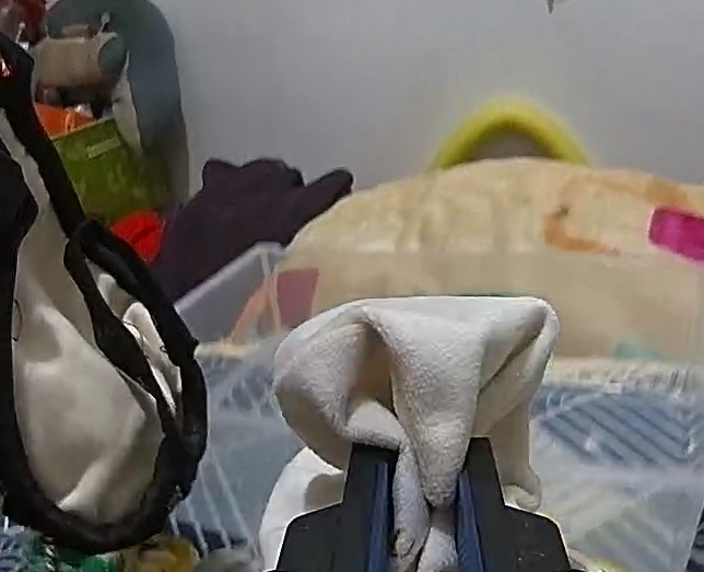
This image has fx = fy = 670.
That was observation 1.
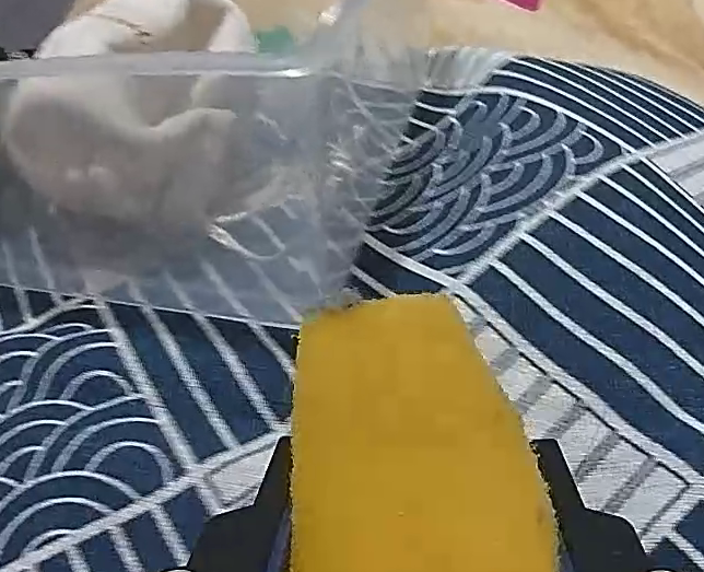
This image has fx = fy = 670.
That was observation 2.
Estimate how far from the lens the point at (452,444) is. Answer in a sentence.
The camera is 99mm from the point at (452,444).
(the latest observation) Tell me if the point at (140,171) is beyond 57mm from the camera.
yep
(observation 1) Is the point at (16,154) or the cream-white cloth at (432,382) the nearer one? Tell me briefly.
the cream-white cloth at (432,382)
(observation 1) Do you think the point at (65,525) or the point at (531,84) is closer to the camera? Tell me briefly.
Going with the point at (65,525).
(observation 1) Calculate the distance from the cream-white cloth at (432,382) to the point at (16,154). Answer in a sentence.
It's about 123mm.
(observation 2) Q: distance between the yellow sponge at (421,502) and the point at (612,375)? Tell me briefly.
Around 66mm, point to point.
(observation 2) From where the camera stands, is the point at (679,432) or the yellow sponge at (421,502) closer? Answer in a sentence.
The yellow sponge at (421,502) is nearer.
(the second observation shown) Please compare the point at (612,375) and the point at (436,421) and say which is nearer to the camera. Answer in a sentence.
The point at (436,421) is the nearer one.
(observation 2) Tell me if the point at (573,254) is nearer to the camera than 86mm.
nope
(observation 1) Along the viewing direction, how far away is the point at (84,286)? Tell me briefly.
Around 186mm.
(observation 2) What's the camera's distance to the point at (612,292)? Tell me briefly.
150mm or so.
